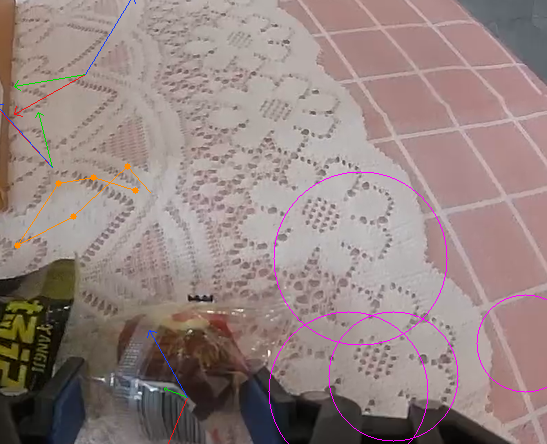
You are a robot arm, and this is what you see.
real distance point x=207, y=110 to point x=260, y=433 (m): 0.174
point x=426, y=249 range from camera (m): 0.203
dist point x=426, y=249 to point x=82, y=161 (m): 0.153
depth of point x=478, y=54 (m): 0.293
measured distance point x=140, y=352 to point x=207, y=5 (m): 0.257
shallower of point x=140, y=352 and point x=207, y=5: point x=140, y=352
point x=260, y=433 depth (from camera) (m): 0.102
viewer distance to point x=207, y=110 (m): 0.243
